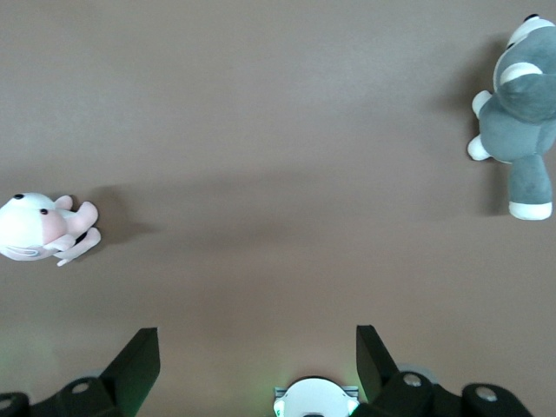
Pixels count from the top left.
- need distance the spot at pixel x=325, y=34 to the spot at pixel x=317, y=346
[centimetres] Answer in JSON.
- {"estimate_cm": 59.6}
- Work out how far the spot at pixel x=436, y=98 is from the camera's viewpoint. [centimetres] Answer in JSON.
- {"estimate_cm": 55.6}
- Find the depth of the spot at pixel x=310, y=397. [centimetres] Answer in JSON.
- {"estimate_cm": 68.9}
